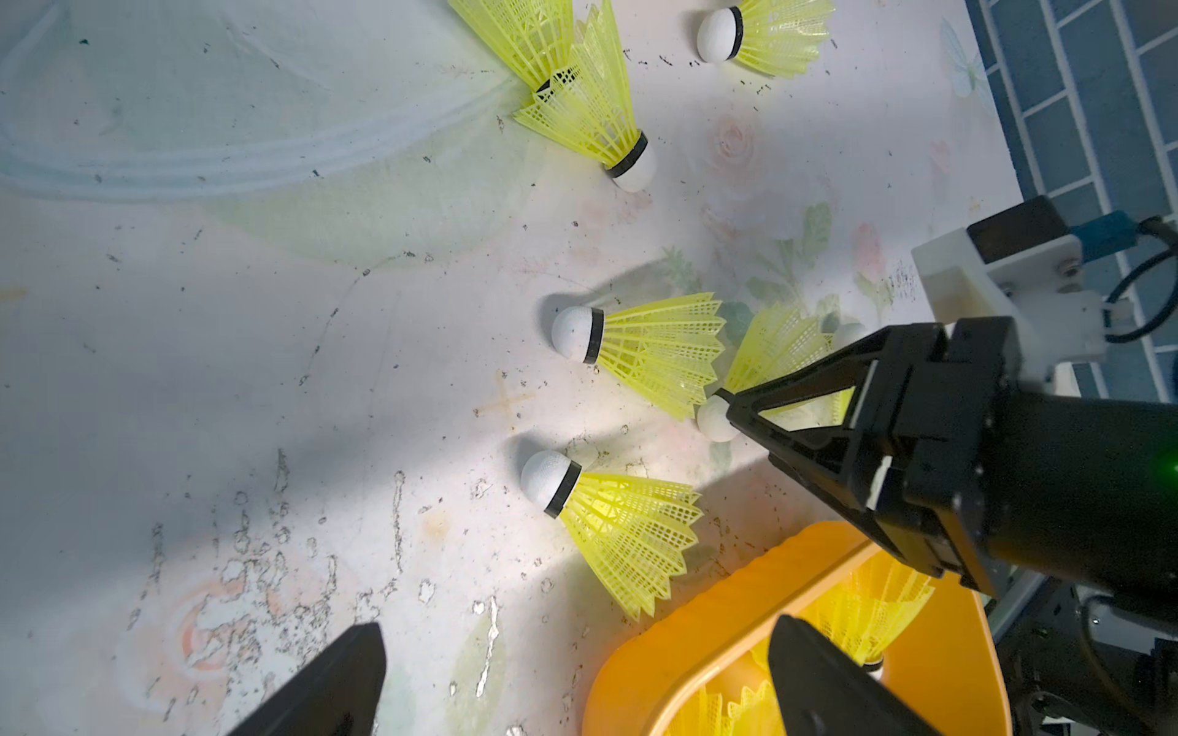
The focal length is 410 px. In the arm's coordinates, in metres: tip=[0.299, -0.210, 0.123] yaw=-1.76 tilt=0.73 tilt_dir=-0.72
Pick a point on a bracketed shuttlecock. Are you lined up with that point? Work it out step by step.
Bracketed shuttlecock: pixel (583, 111)
Spot straight below the gripper: (480, 538)
Offset right in the picture: about 0.037 m
Offset up in the picture: about 0.194 m
Picture right, in the arm's axes = (cos(yaw), sin(yaw)) = (cos(-1.76), sin(-1.76)) = (-0.188, -0.982)
Picture up, in the arm's axes = (-sin(yaw), cos(yaw)) = (0.982, -0.188)
Move = offset right * picture right + offset up * picture up = 0.037 * (-0.188, -0.982) + 0.194 * (0.982, -0.188) = (0.184, -0.073) m
Goal = tip + move = (0.299, -0.210) + (0.184, -0.073) = (0.483, -0.283) m
Distance to move = sqrt(0.184^2 + (-0.073)^2) = 0.198 m
Lined up (within 0.02 m)? 0.198 >= 0.02, so no
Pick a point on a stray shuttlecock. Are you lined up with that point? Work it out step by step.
Stray shuttlecock: pixel (770, 34)
Spot straight below the gripper: (480, 538)
Offset right in the picture: about 0.176 m
Offset up in the picture: about 0.294 m
Picture right, in the arm's axes = (cos(yaw), sin(yaw)) = (cos(-1.76), sin(-1.76)) = (-0.188, -0.982)
Picture up, in the arm's axes = (-sin(yaw), cos(yaw)) = (0.982, -0.188)
Move = offset right * picture right + offset up * picture up = 0.176 * (-0.188, -0.982) + 0.294 * (0.982, -0.188) = (0.256, -0.228) m
Goal = tip + move = (0.299, -0.210) + (0.256, -0.228) = (0.555, -0.438) m
Distance to move = sqrt(0.256^2 + (-0.228)^2) = 0.343 m
Lined up (within 0.02 m)? 0.343 >= 0.02, so no
